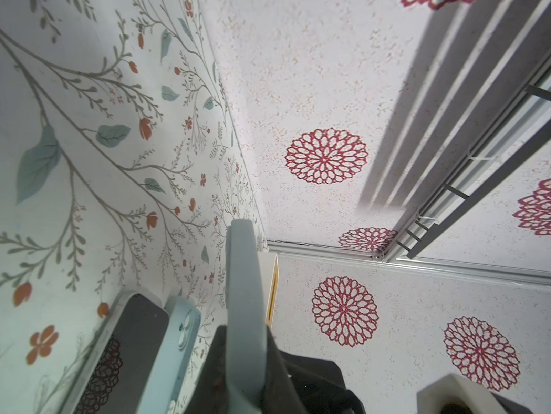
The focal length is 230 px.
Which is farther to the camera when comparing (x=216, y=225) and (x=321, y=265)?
(x=321, y=265)

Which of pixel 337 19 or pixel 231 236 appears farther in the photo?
pixel 337 19

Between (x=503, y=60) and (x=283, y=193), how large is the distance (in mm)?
441

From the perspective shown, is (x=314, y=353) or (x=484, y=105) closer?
(x=484, y=105)

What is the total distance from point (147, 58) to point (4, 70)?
0.108 meters

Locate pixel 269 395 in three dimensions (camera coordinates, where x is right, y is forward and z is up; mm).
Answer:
(-2, 60, -45)

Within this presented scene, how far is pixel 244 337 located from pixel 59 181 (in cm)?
13.2

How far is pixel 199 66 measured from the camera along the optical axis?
0.264 metres

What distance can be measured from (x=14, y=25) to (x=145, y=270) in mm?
167

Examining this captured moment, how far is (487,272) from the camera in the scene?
83.5cm

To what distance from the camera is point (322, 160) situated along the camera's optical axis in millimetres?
536

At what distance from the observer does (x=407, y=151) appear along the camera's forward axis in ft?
1.600

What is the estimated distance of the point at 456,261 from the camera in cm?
84.6

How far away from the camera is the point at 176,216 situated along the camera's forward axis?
236 millimetres

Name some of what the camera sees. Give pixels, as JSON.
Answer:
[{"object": "light blue phone case", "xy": [242, 280]}]

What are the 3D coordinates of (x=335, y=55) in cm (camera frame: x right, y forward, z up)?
(8.4, 34.9, 20.5)

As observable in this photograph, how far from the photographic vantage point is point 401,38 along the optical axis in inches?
12.90

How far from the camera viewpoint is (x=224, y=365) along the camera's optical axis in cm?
6.7
